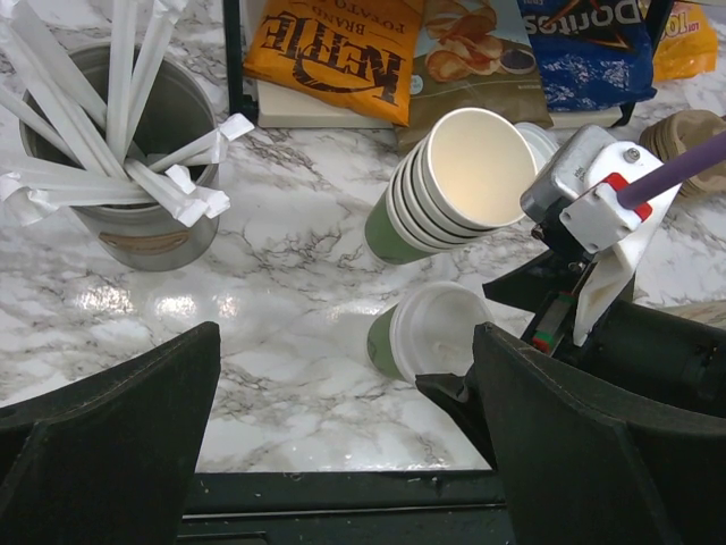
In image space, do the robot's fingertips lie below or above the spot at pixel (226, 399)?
Above

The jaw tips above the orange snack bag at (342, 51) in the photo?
No

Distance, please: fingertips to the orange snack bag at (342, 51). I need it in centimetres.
About 35.4cm

